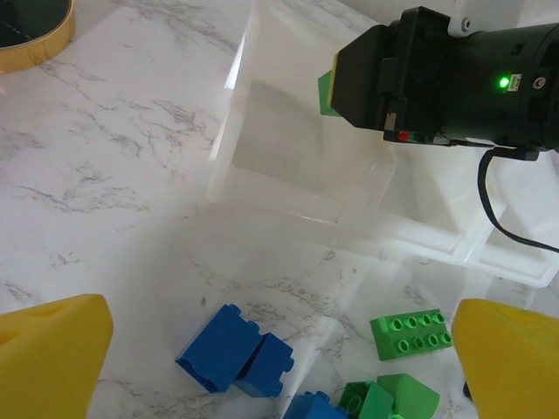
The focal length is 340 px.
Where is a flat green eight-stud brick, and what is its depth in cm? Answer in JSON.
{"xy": [410, 333], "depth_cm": 26.9}
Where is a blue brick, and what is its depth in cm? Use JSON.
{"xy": [233, 351], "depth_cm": 19.9}
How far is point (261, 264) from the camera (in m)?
0.27
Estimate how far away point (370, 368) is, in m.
0.26
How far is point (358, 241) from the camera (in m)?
0.32
